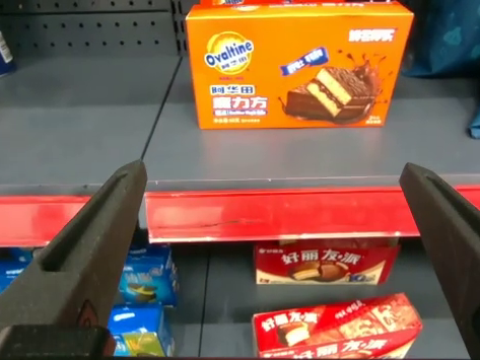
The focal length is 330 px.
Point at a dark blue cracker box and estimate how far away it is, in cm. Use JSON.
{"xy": [137, 325], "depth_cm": 48.4}
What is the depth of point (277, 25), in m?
0.265
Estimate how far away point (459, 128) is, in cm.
31.8
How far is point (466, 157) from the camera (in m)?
0.281
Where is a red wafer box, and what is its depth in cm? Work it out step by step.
Pixel: (367, 329)
Edge pixels: (255, 346), (421, 323)
Apparent size = √((421 - 255)² + (346 - 323)²) = 168 px
Physical size ≈ 25.4 cm
Depth = focal length × physical size / apparent size = 330 × 25.4 / 168 = 49.9 cm
